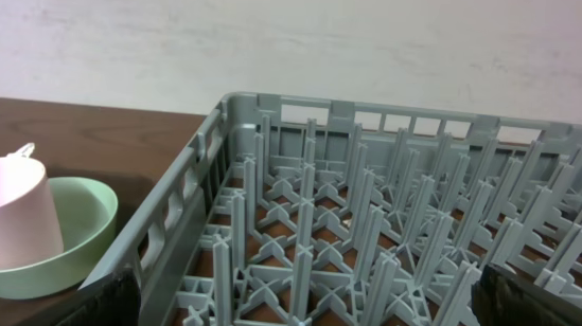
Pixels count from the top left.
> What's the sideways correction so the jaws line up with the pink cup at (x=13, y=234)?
8.0 inches to the left.
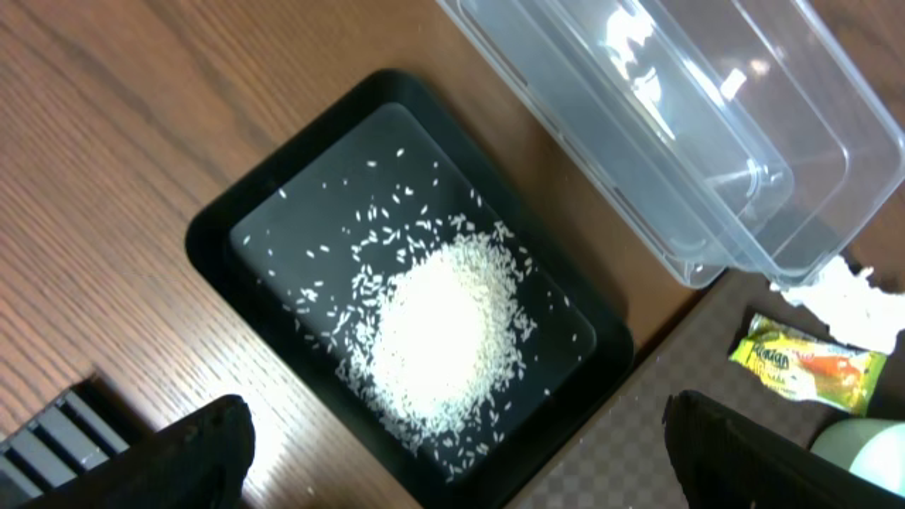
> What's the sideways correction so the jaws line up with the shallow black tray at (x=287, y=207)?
4.7 inches to the left.
